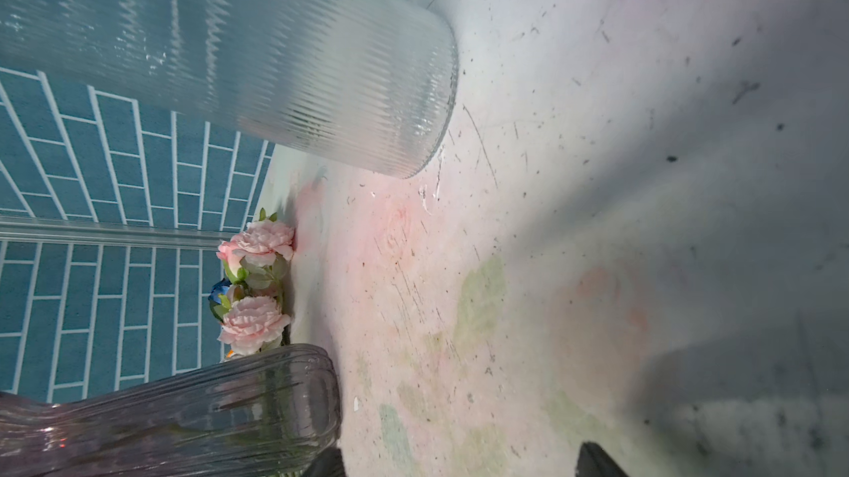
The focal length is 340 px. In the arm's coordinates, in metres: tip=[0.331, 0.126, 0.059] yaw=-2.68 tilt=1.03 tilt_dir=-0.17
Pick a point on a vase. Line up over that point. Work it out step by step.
Vase: at (242, 419)
Spot straight below the gripper: (562, 418)
Offset right in the picture ≈ -0.248 m
Offset up in the picture ≈ -0.056 m
Picture right, in the arm's axes = (cos(yaw), sin(yaw)) = (cos(-2.68), sin(-2.68)) = (-0.895, -0.445)
Picture up, in the arm's axes = (-sin(yaw), cos(yaw)) = (0.445, -0.895)
Move = offset right × picture right + offset up × picture up = -0.248 × (-0.895, -0.445) + (-0.056) × (0.445, -0.895) = (0.197, 0.160) m
Target = tip + move = (0.331, 0.126) + (0.197, 0.160) = (0.528, 0.286) m
Distance to move = √(0.197² + 0.160²) = 0.254 m
Lined up already (within 0.02 m)? 0.254 ≥ 0.02, so no
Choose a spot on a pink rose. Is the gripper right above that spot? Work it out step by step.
Pink rose: at (255, 246)
Spot straight below the gripper: (562, 418)
Offset right in the picture ≈ -0.396 m
Offset up in the picture ≈ 0.091 m
Picture right, in the arm's axes = (cos(yaw), sin(yaw)) = (cos(-2.68), sin(-2.68)) = (-0.895, -0.445)
Picture up, in the arm's axes = (-sin(yaw), cos(yaw)) = (0.445, -0.895)
Move = offset right × picture right + offset up × picture up = -0.396 × (-0.895, -0.445) + 0.091 × (0.445, -0.895) = (0.395, 0.095) m
Target = tip + move = (0.331, 0.126) + (0.395, 0.095) = (0.726, 0.221) m
Distance to move = √(0.395² + 0.095²) = 0.406 m
Lined up (within 0.02 m)? 0.406 ≥ 0.02, so no
